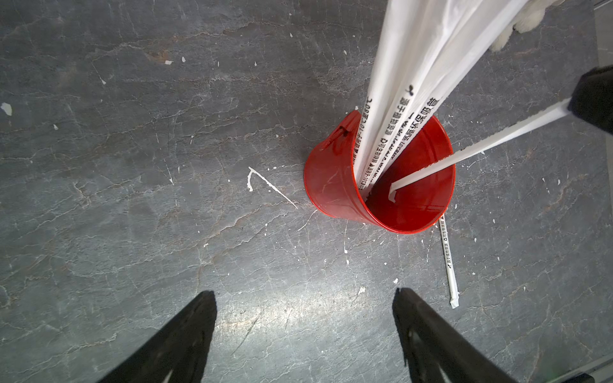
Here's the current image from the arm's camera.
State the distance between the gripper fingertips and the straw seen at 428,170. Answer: It's 5.1 in.
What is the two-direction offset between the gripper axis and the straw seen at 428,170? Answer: Move 3.7 in right and 0.9 in up.
